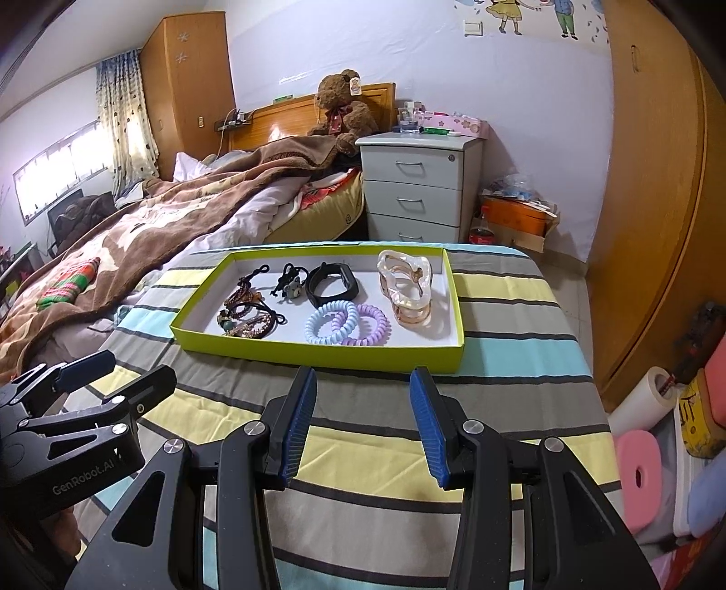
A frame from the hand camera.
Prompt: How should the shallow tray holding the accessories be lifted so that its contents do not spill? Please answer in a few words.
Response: Keep it level and lift slowly.

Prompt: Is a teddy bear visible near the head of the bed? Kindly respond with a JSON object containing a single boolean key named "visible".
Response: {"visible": true}

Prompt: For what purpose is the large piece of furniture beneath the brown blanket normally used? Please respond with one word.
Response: Sleeping

Prompt: depth from camera for the striped tablecloth at (499,318)
Measure in mm. Return JSON.
Response: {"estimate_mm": 254}

